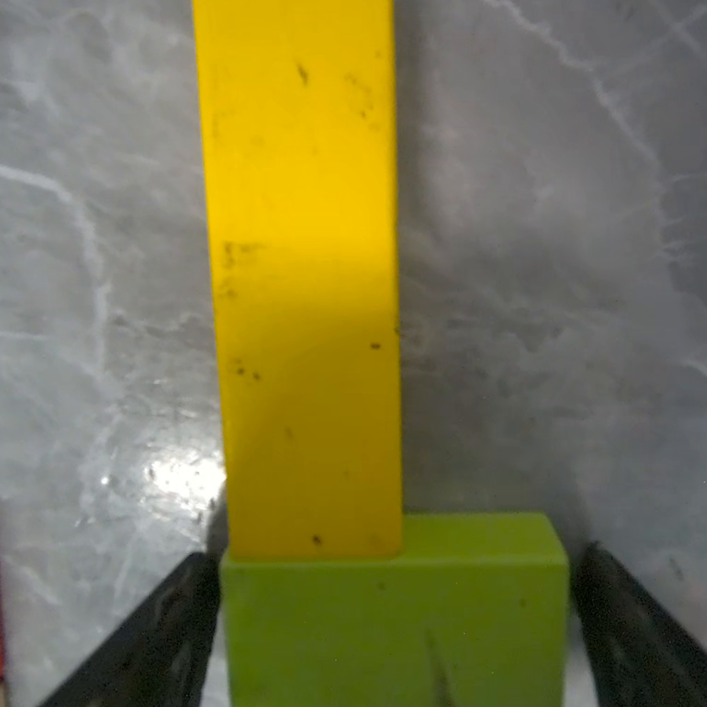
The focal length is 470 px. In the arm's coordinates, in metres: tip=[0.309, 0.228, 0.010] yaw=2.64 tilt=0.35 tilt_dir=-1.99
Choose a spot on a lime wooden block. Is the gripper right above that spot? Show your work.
Lime wooden block: pixel (396, 629)
Going straight down, the gripper lands at: (378, 582)
Gap right in the picture ≈ 0.004 m
Gap up in the picture ≈ 0.000 m
Picture right, in the arm's axes = (cos(yaw), sin(yaw)) = (cos(2.64), sin(2.64)) = (-0.877, 0.481)
Picture up, in the arm's axes = (-sin(yaw), cos(yaw)) = (-0.481, -0.877)
Move = gap right × picture right + gap up × picture up = 0.004 × (-0.877, 0.481) + 0.000 × (-0.481, -0.877) = (-0.004, 0.002) m
Target = tip + move = (0.309, 0.228) + (-0.004, 0.002) = (0.305, 0.230) m
Length of the move = √((-0.004)² + 0.002²) = 0.004 m
Lined up (within 0.02 m)? 0.004 < 0.02, so yes
